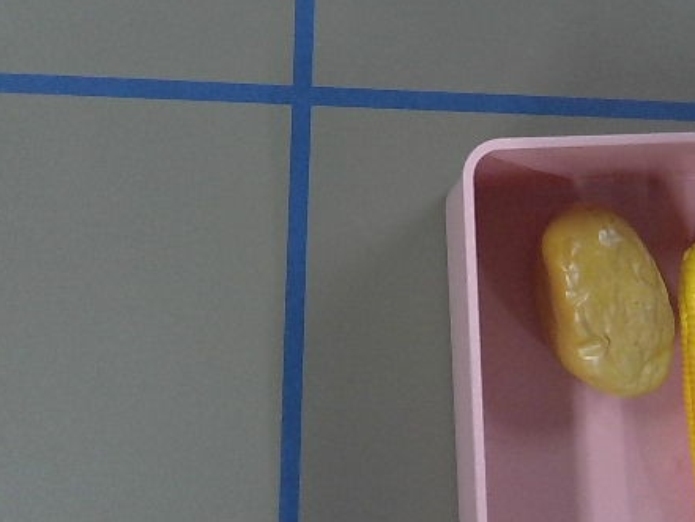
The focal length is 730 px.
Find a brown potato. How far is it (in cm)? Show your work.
Position in the image: (601, 289)
Opposite edges: (573, 207), (633, 395)
Apparent size = sqrt((633 - 573)^2 + (395 - 207)^2) = 197 px
Real size ≈ 9.3 cm
Distance = focal length * real size / apparent size = 730 * 9.3 / 197 = 34.5 cm
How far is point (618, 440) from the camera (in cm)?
38.7
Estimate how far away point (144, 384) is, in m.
0.374
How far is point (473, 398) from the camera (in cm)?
28.6
